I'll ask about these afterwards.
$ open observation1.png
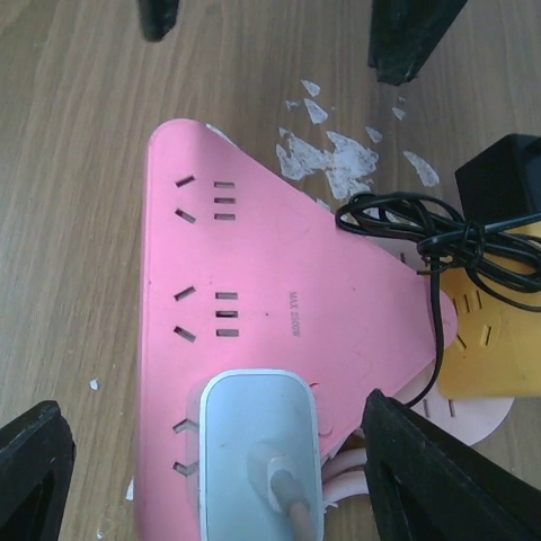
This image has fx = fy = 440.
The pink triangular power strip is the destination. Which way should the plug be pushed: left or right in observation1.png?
Left

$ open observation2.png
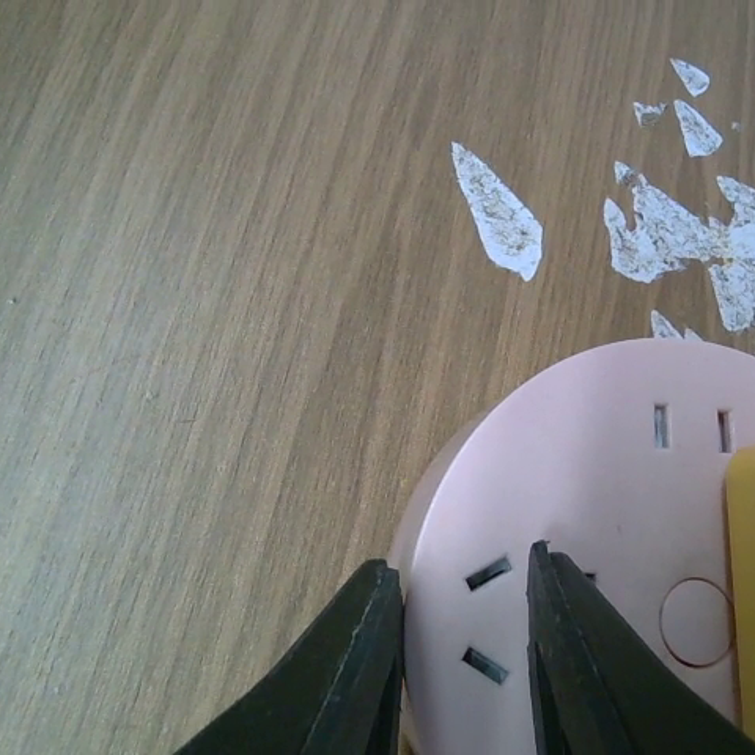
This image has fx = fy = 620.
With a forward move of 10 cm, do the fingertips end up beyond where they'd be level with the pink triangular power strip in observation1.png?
Yes

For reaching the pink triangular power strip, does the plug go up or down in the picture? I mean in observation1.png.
Down

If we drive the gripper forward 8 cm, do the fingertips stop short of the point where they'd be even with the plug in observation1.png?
Yes

